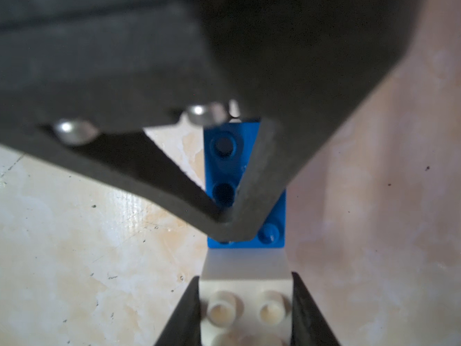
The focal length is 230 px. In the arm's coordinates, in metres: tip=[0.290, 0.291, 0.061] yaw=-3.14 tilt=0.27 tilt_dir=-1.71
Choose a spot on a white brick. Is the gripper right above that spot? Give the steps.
White brick: at (244, 315)
Going straight down, the gripper lands at: (249, 290)
Error right in the picture ≈ -0.003 m
Error up in the picture ≈ 0.003 m
Picture right, in the arm's axes = (cos(yaw), sin(yaw)) = (cos(-3.14), sin(-3.14)) = (-1.000, -0.002)
Picture up, in the arm's axes = (-sin(yaw), cos(yaw)) = (0.002, -1.000)
Move = error right · picture right + error up · picture up = -0.003 · (-1.000, -0.002) + 0.003 · (0.002, -1.000) = (0.003, -0.003) m
Goal = tip + move = (0.290, 0.291) + (0.003, -0.003) = (0.293, 0.288) m
Length of the move = √(0.003² + (-0.003)²) = 0.004 m
Lined up (within 0.02 m)? 0.004 < 0.02, so yes
